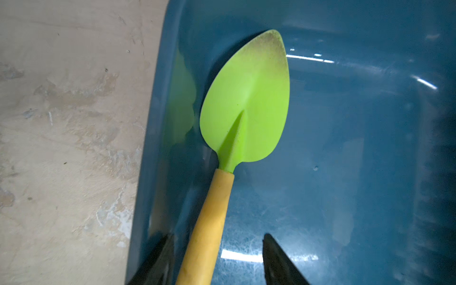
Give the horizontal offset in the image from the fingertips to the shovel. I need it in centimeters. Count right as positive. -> +1.9
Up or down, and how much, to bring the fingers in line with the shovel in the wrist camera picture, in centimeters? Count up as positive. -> +4.9
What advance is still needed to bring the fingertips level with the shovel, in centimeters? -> 6.1
